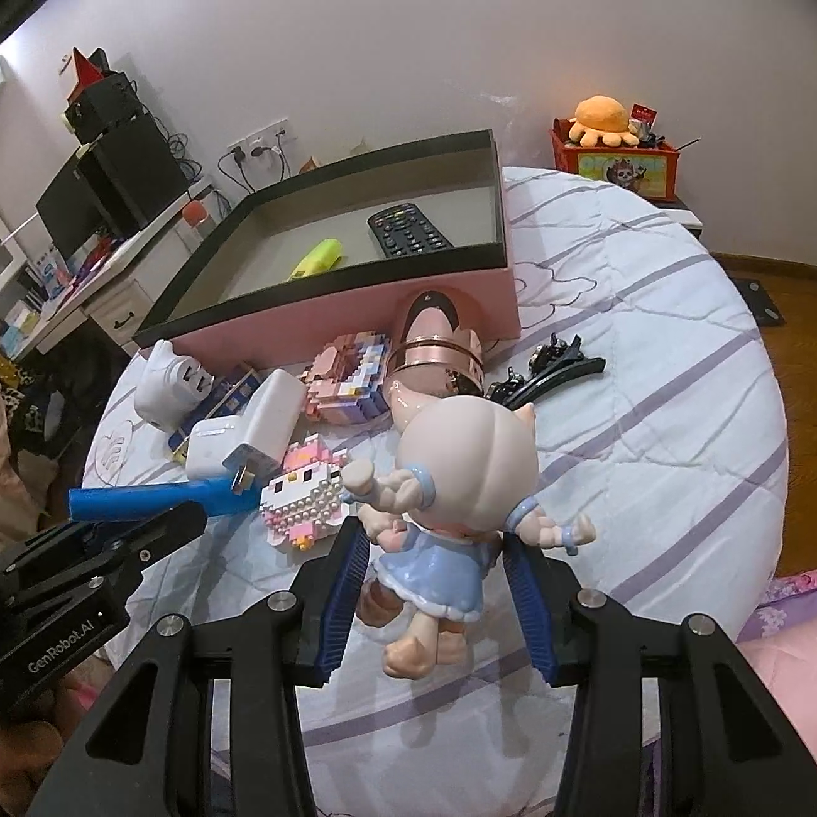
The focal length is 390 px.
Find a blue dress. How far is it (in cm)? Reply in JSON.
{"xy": [435, 571], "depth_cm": 9.6}
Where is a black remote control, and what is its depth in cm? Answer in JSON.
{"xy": [400, 228], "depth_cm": 26.7}
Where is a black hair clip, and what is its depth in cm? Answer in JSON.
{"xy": [553, 364], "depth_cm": 17.7}
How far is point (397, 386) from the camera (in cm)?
11.7
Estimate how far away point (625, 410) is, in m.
0.16
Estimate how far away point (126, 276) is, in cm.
75.0
